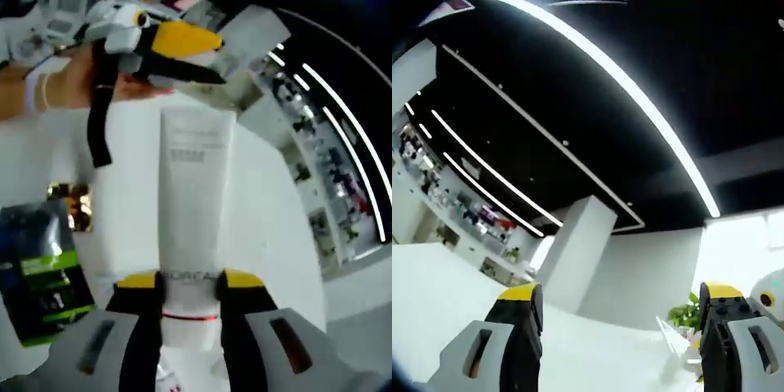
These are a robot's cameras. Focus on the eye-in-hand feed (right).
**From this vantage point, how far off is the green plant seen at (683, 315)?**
0.73m

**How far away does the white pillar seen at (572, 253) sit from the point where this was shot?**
2.84m

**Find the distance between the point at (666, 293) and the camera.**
2.24m

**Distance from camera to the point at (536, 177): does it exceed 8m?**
nope

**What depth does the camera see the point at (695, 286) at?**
1.94m

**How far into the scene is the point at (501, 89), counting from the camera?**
2.19m

